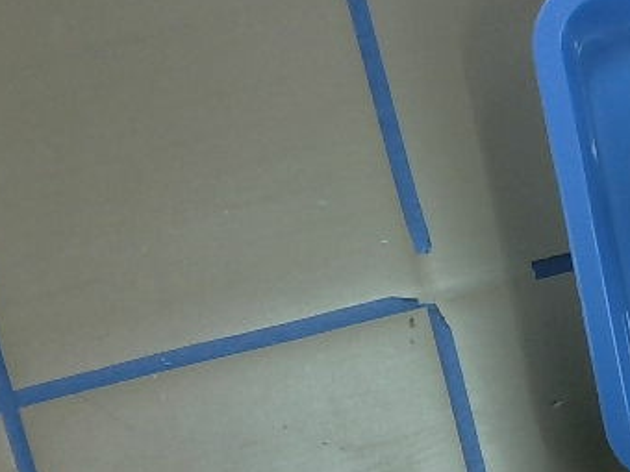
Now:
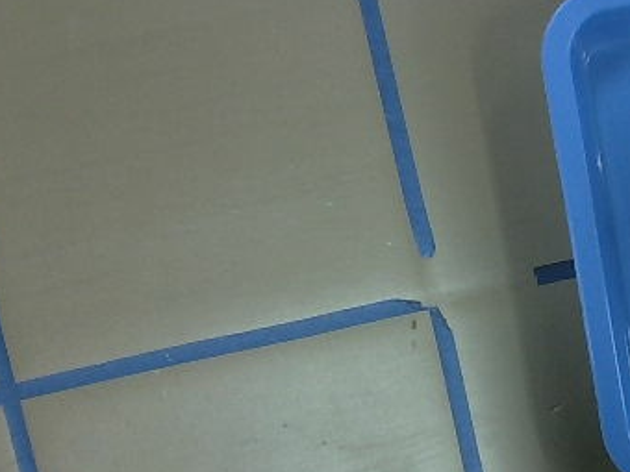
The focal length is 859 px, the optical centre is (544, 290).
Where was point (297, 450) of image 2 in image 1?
[297, 451]
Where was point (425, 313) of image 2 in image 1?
[422, 311]
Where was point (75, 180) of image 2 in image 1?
[65, 185]
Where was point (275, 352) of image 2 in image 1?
[272, 353]
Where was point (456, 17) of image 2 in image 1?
[445, 8]
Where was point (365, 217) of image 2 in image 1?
[359, 214]
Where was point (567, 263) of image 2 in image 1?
[565, 256]
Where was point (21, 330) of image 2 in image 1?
[17, 337]
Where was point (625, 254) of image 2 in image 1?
[623, 245]
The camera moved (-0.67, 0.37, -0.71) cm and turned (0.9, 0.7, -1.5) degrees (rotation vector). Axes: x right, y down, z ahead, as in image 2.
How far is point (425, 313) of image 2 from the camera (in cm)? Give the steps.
Match in image 1: (422, 311)
Lens distortion: small
Without the rotation = (422, 311) rotated by (-0.9, -0.7, 1.5) degrees = (411, 321)
Parallax in x = 411 − 425 = -14 px
Pixels from centre = 411 − 544 = -133 px
Depth = (focal length × move right − pixels from centre × move ahead) / parallax = (859 × (-0.67) − (-133) × (-0.71)) / (-14) = (-575.53 − 94.43) / (-14) = -669.96 / (-14) = 47.9 cm
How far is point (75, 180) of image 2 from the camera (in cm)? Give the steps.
Match in image 1: (65, 185)
Lens distortion: small
Without the rotation = (65, 185) rotated by (-0.9, -0.7, 1.5) degrees = (55, 185)
Parallax in x = 55 − 75 = -20 px
Pixels from centre = 55 − 544 = -489 px
Depth = (focal length × move right − pixels from centre × move ahead) / parallax = (859 × (-0.67) − (-489) × (-0.71)) / (-20) = (-575.53 − 347.19) / (-20) = -922.72 / (-20) = 46.1 cm
